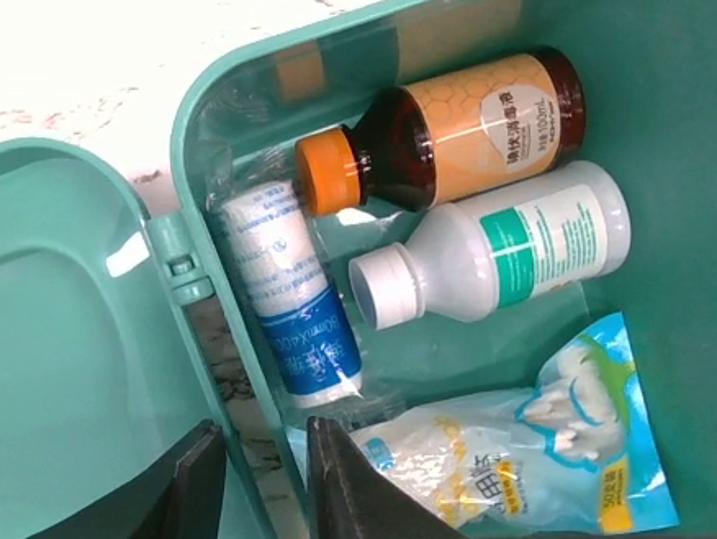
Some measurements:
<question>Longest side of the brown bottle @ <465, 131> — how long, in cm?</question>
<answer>around 10.1 cm</answer>
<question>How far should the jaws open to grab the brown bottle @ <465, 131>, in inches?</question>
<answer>around 1.6 in</answer>
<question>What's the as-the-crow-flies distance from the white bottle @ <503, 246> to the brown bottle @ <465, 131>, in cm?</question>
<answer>around 4.1 cm</answer>
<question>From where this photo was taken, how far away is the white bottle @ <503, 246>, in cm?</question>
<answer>around 22.4 cm</answer>
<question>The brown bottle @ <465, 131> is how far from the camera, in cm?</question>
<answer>around 21.6 cm</answer>
